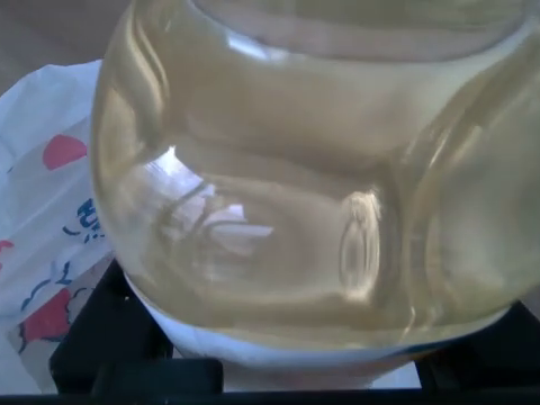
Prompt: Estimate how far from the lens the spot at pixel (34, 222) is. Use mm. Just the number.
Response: 197

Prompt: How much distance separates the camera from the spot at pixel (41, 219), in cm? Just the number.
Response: 20.0

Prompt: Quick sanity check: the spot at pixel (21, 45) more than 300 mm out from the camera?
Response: Yes.

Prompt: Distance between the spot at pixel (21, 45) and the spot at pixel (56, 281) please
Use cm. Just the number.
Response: 32.0

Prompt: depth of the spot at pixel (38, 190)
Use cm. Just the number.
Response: 19.6

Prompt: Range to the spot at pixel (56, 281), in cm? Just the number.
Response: 21.2

